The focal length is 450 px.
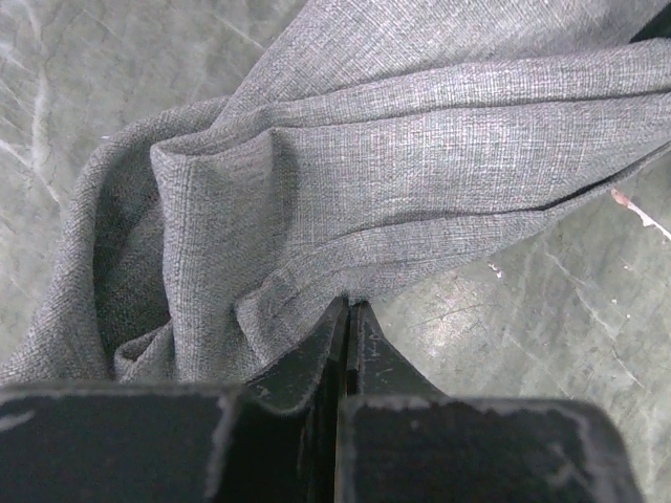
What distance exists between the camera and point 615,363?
0.170 metres

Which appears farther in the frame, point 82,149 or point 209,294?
point 82,149

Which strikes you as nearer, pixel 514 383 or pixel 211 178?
pixel 211 178

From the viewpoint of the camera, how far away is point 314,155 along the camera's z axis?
13.2 cm

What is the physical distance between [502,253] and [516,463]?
0.142 meters

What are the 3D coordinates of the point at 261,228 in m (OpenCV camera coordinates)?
(-0.021, -0.007, 0.135)

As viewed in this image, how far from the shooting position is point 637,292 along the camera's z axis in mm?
165

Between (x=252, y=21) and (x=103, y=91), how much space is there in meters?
0.053

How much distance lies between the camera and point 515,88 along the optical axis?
12.0 cm

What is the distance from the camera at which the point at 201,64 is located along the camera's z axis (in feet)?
0.494

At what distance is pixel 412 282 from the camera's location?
0.142 m

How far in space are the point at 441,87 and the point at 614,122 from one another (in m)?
0.047

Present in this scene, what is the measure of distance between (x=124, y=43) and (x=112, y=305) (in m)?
0.083

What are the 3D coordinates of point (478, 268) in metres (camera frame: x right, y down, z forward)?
(0.053, 0.006, 0.163)

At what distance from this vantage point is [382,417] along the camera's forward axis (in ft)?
0.106

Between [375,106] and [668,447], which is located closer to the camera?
[375,106]

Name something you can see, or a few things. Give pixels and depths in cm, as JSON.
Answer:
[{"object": "napkin", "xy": [399, 157], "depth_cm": 12.7}]

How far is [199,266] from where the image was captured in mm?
122
